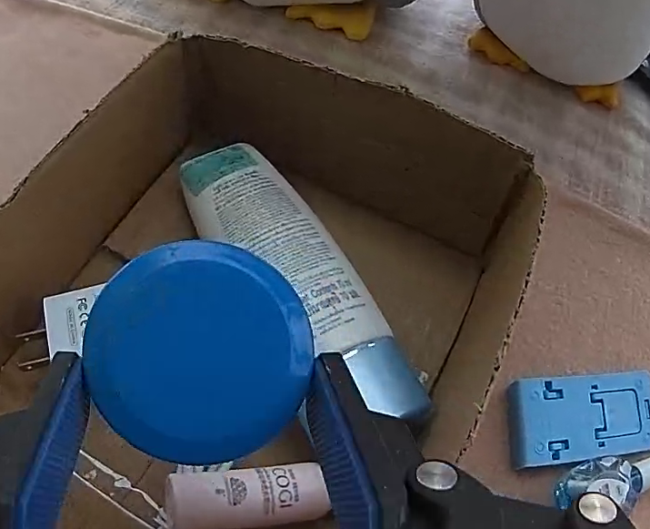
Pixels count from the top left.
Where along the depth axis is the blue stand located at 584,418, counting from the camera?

roughly 21.1 centimeters

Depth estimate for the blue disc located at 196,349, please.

roughly 10.9 centimeters

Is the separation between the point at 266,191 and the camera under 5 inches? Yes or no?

no

